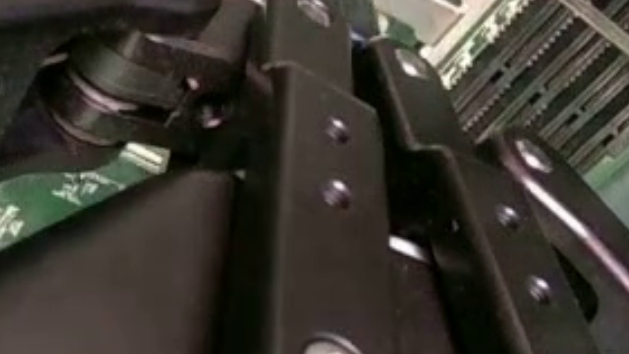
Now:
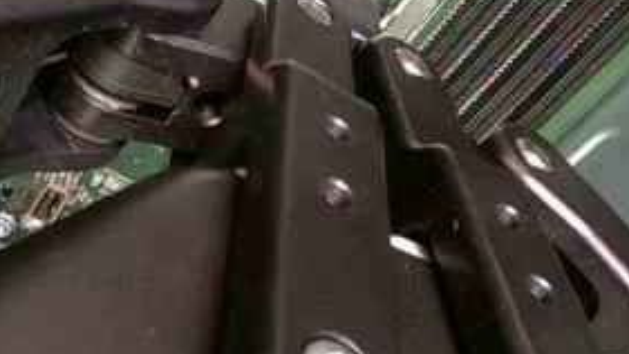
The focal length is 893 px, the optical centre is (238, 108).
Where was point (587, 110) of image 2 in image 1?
hidden
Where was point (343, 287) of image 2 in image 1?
on the gripper
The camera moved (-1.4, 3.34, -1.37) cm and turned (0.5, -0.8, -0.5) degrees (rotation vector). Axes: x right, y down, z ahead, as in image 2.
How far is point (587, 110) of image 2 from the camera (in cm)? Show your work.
In image 1: hidden, so can't triangulate
Depth by eye ≈ 22.5 cm
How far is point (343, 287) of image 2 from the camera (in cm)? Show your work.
In image 1: it moves with the camera, so can't triangulate
Depth by eye ≈ 7.7 cm
